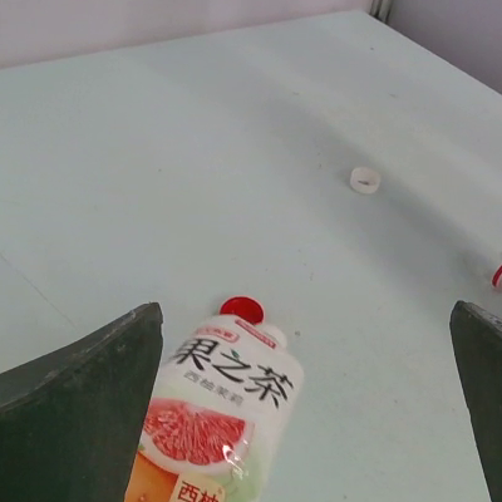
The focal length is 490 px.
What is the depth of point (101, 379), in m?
0.108
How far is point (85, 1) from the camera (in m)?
0.564
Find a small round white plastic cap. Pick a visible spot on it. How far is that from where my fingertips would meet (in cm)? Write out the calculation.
Where the fingertips would meet: at (306, 317), depth ≈ 14.9 cm
Small round white plastic cap: at (365, 180), depth ≈ 51.1 cm
Forward = object depth - fingertip depth = 51.1 - 14.9 = 36.2 cm
Right of the fingertips ≈ 5.7 cm
Down from the fingertips ≈ -9.9 cm
Total distance = sqrt(forward^2 + right^2 + down^2) = sqrt(36.2^2 + 5.7^2 + (-9.9)^2) = 38.0 cm
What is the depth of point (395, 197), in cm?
50.3
